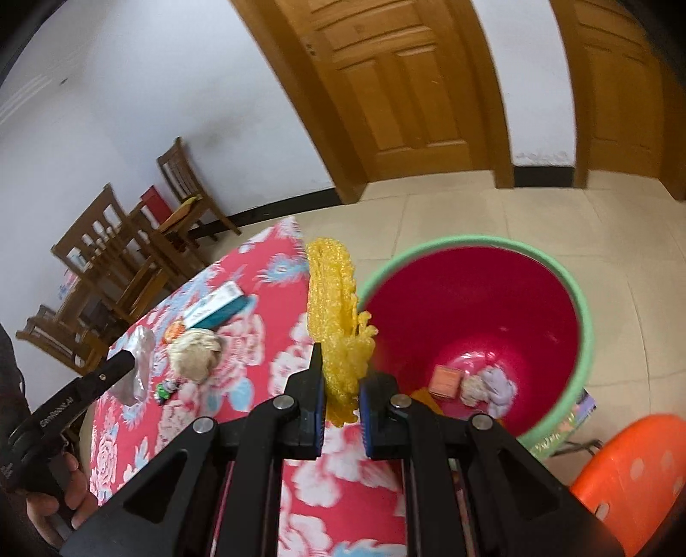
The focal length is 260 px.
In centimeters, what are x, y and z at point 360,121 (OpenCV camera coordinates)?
(11.3, -92.6, 129.1)

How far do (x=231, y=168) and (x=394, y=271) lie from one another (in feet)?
5.62

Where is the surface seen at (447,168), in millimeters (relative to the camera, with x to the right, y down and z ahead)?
(616, -665, 1327)

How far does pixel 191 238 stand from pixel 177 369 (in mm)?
2442

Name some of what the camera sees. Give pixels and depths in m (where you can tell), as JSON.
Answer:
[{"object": "yellow foam net", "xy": [335, 309]}, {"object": "orange stool", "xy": [635, 476]}, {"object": "plastic bag", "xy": [137, 369], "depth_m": 0.167}]

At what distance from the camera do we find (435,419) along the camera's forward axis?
0.219 feet

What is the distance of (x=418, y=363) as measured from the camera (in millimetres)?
401

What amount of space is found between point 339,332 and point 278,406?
1.71 inches

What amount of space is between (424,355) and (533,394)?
194 mm

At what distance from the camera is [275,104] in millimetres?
1141

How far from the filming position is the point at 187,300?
42.5cm

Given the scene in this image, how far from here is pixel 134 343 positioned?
0.18 m

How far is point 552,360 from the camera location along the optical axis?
0.23 m

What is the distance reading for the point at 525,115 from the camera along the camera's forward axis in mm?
757

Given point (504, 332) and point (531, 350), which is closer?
point (531, 350)

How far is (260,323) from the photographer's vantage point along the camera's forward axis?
30.0 centimetres

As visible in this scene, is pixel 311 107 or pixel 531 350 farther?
pixel 311 107

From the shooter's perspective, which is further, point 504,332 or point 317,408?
point 504,332
